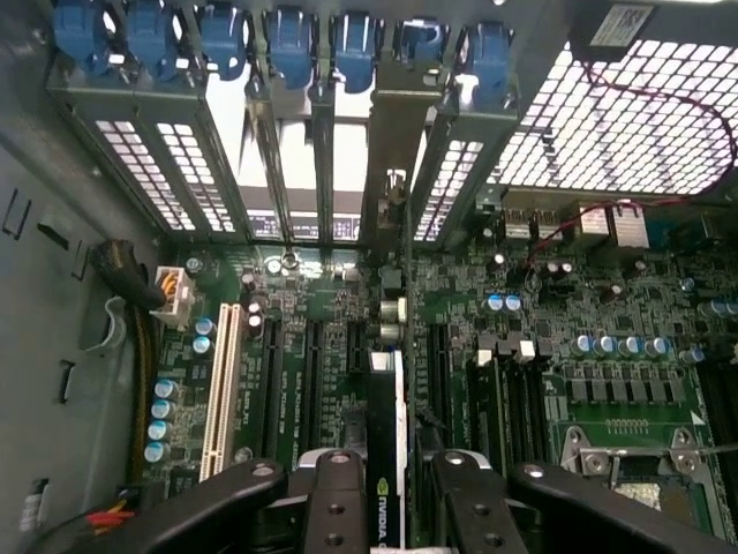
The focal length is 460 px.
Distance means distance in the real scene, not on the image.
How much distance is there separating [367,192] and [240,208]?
0.197ft

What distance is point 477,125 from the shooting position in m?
0.15

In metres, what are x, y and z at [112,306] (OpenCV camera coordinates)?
(-0.101, 0.010, 0.178)

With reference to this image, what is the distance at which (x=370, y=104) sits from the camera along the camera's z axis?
150 millimetres

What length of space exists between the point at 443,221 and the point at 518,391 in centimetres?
9.1

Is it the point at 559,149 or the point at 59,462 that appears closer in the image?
the point at 59,462

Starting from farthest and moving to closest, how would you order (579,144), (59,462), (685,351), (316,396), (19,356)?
(685,351) → (316,396) → (579,144) → (59,462) → (19,356)

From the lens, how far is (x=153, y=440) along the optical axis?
201mm

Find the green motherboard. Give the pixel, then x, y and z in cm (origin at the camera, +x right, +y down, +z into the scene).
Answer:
[577, 335], at (11.0, 2.8, 23.9)

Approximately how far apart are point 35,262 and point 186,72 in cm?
7.6

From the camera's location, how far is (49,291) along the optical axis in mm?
147

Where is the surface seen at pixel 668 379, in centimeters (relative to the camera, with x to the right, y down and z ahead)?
(15.5, 5.0, 23.3)

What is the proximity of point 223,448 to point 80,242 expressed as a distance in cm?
10.1

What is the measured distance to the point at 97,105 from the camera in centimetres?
14.4

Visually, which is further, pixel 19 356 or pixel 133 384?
pixel 133 384

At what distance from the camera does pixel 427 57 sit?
143 millimetres

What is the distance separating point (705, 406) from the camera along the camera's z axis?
230mm

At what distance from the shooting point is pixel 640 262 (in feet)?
0.80

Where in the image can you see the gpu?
(386, 404)
